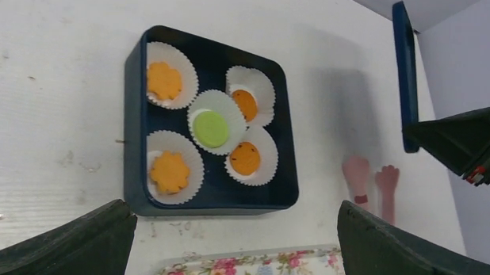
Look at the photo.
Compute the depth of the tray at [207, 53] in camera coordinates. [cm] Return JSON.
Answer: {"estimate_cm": 39.6}
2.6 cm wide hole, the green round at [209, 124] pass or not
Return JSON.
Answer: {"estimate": false}
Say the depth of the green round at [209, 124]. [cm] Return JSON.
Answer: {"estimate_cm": 40.6}
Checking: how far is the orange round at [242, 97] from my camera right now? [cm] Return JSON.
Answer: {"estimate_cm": 44.7}
